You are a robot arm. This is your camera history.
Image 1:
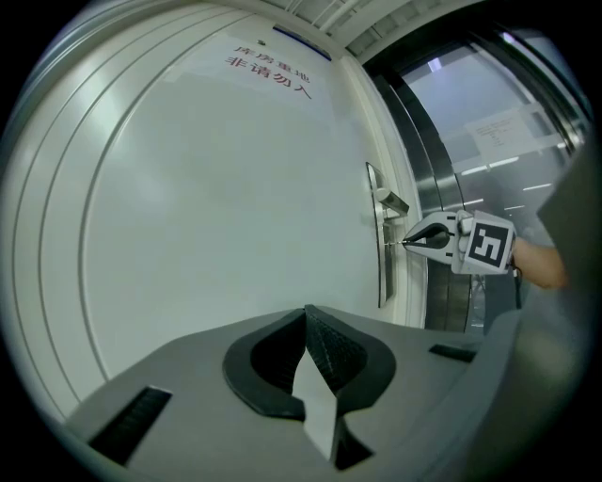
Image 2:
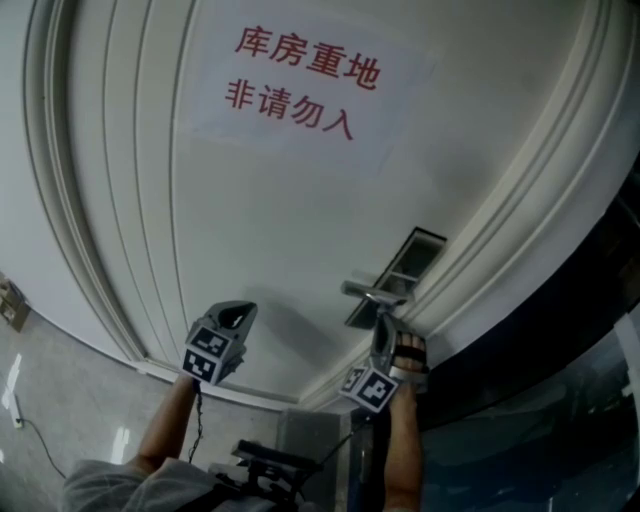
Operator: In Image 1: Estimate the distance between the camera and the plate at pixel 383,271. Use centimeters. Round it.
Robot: 28
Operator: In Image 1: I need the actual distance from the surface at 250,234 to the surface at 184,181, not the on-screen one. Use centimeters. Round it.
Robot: 9
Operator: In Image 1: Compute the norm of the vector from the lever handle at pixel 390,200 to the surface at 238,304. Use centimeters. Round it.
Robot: 25
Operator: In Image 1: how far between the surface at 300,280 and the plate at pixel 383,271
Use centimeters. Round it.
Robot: 21
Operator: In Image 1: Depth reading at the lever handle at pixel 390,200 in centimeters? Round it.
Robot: 20
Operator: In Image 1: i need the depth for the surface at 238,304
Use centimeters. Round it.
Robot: 13
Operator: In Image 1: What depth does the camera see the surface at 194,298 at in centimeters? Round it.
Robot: 10
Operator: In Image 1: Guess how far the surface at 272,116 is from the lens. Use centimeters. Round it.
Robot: 17
